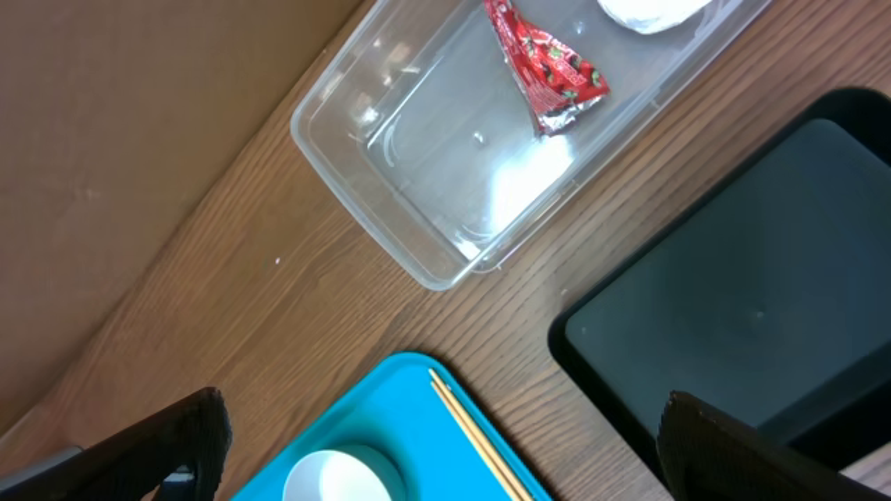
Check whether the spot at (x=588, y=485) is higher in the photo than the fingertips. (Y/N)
N

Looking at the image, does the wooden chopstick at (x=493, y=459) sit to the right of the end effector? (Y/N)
Y

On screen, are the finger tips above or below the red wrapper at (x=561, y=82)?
below

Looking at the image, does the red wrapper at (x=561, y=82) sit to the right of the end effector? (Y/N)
Y

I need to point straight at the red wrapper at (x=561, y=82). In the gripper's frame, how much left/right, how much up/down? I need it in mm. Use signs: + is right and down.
96, -42

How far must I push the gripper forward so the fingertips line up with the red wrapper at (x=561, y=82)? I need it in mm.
319

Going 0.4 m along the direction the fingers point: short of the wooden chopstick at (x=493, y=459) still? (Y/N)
N

